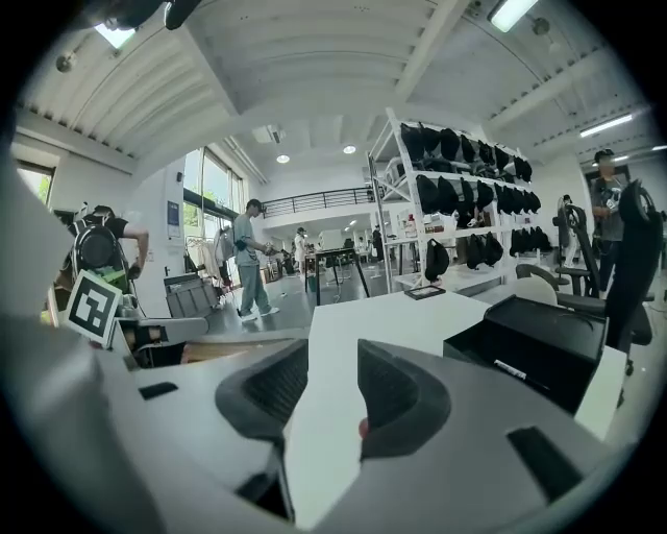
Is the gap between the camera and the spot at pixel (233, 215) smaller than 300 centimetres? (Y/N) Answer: N
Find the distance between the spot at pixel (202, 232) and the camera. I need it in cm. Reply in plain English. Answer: The distance from the camera to the spot at pixel (202, 232) is 302.4 centimetres.
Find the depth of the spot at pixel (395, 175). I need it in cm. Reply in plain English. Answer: Seen from the camera, the spot at pixel (395, 175) lies at a depth of 104.6 centimetres.
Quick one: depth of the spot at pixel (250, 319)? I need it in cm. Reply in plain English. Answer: The camera sees the spot at pixel (250, 319) at a depth of 191.3 centimetres.
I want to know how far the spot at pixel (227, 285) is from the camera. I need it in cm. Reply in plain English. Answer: The z-distance from the camera to the spot at pixel (227, 285) is 332.2 centimetres.
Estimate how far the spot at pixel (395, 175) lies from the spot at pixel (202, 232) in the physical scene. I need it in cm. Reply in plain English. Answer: From the spot at pixel (202, 232) to the spot at pixel (395, 175) it is 402.1 centimetres.
